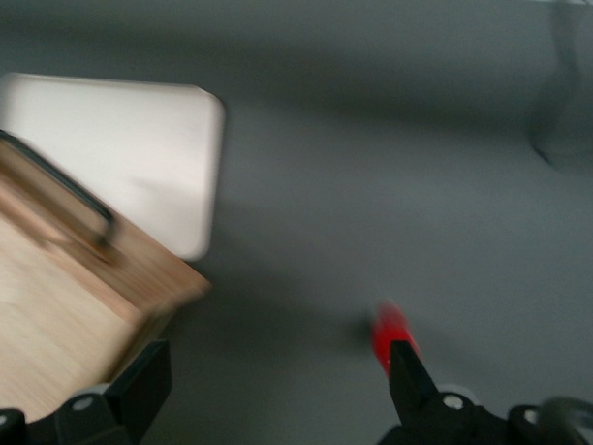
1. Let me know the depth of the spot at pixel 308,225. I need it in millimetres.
568 millimetres
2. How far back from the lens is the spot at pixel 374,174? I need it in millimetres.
558 millimetres
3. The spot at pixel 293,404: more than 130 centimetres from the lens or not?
No
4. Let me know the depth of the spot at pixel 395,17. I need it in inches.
21.6 inches
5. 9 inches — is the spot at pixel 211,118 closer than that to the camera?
No
